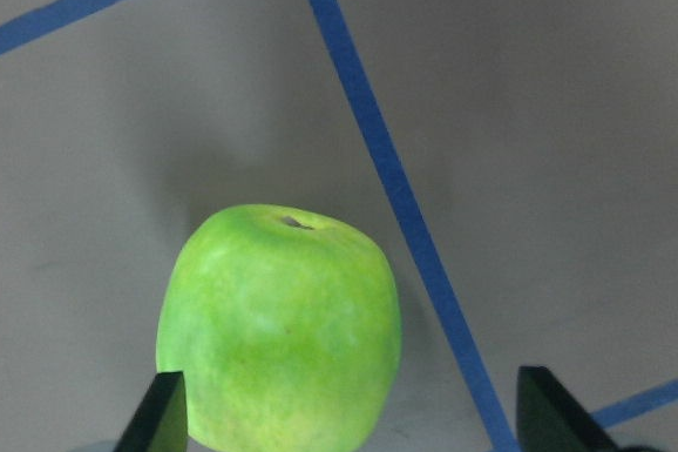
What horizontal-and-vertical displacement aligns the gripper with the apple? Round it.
left by 2 cm, up by 2 cm
